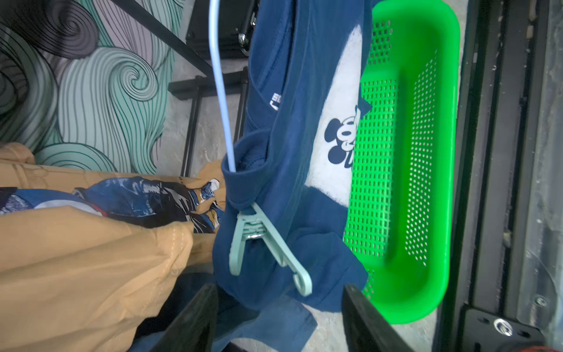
Input: how should u move the fingers to reach the navy shirt at [294, 152] (side, height, depth)
a: right 0.5in, then down 1.5in, then forward 3.0in
b: right 0.5in, then up 1.5in, then forward 3.0in
Output: b
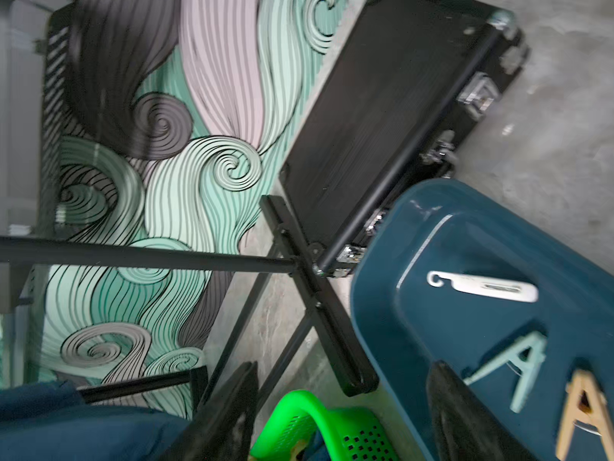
Input: how should u move the fingers to reach the green basket at [352, 431] (side, height, depth)
a: right 0.5in, then up 7.5in, then forward 3.2in
b: right 0.5in, then down 7.5in, then forward 3.2in
Output: b
